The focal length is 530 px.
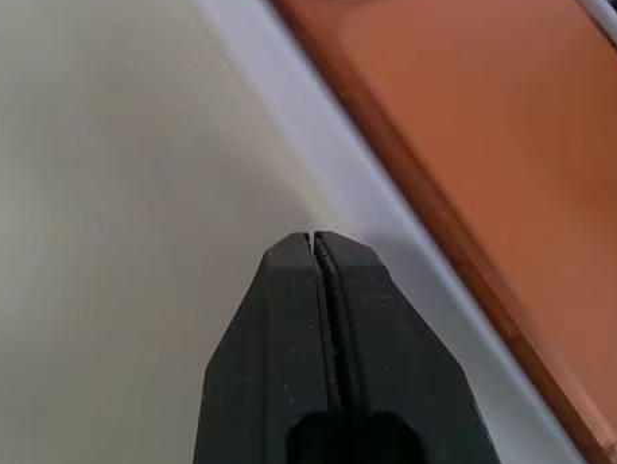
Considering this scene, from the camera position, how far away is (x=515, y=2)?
0.12 metres

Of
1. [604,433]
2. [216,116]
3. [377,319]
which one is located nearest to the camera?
[377,319]

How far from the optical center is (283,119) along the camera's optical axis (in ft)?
0.38

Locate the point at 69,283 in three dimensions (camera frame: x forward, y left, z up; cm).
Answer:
(9.5, 4.4, -1.0)

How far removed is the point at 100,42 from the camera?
0.366ft

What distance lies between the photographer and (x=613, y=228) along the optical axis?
0.11m

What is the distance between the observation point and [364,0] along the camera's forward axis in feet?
0.34

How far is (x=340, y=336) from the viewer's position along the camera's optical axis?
67mm

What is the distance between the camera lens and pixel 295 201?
112 mm

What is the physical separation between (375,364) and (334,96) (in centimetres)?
5.8

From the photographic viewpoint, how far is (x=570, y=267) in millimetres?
102

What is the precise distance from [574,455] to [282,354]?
0.06 meters

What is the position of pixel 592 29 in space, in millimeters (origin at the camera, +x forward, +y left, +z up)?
(125, -65, 47)

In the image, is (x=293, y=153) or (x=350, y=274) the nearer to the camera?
(x=350, y=274)

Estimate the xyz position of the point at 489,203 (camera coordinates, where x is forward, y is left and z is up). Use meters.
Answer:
(0.102, -0.033, 0.005)

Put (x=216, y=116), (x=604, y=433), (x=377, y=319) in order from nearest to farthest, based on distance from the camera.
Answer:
(x=377, y=319) < (x=604, y=433) < (x=216, y=116)

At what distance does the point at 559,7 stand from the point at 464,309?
2.95 inches

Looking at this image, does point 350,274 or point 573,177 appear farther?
point 573,177

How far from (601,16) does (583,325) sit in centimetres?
7.4

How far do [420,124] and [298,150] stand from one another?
2.8cm

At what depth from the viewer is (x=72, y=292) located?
94 millimetres
